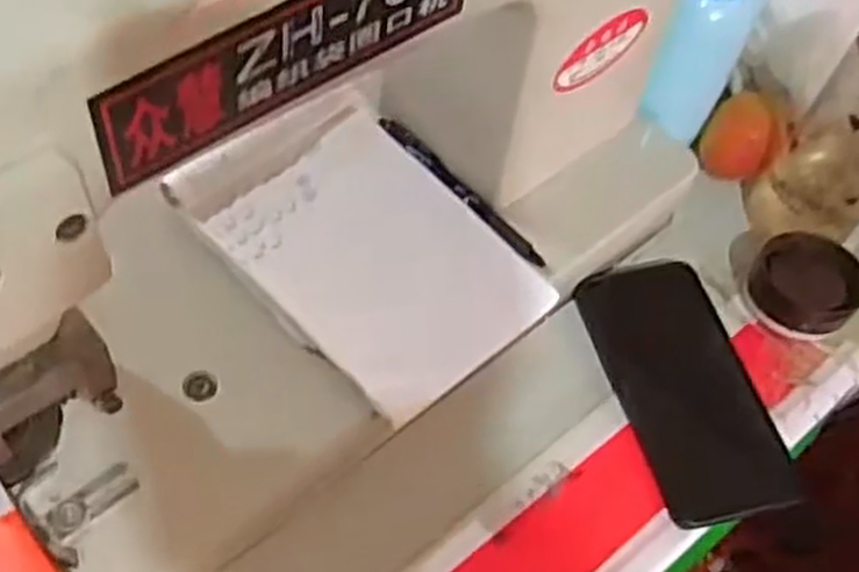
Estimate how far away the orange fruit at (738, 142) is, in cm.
62.0
